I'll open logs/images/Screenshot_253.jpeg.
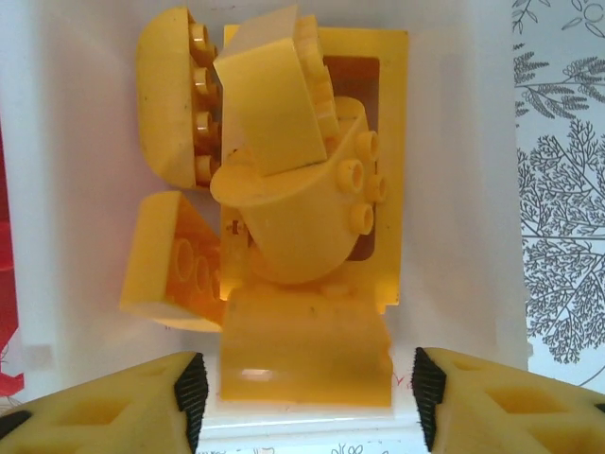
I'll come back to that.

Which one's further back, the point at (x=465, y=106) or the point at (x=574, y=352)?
The point at (x=574, y=352)
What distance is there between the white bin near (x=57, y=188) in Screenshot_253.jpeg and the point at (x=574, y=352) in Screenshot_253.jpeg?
8.3 inches
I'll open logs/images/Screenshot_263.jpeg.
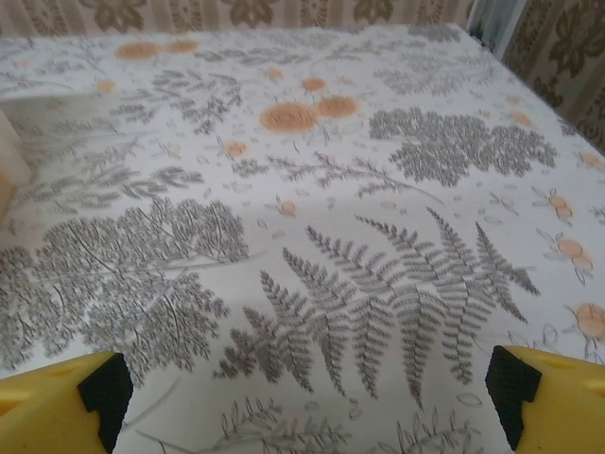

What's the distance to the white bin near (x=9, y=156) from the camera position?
8.0 inches
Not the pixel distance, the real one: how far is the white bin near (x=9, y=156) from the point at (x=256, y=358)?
7.0 inches
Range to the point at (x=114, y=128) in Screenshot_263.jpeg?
10.3 inches
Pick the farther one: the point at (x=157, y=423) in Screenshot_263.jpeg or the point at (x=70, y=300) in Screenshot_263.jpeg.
The point at (x=70, y=300) in Screenshot_263.jpeg
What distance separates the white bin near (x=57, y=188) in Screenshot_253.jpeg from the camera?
3.5 inches
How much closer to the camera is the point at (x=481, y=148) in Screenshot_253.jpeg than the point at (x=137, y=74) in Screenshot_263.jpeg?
9.0 inches
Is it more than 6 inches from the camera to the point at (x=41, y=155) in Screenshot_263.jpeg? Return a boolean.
True
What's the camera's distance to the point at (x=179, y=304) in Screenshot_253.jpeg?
4.1 inches
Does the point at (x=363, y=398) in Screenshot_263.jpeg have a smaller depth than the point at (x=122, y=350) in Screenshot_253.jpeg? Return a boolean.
False
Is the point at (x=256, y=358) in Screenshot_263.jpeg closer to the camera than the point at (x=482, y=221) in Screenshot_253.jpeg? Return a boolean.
False
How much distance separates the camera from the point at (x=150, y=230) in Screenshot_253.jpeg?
4.1 inches
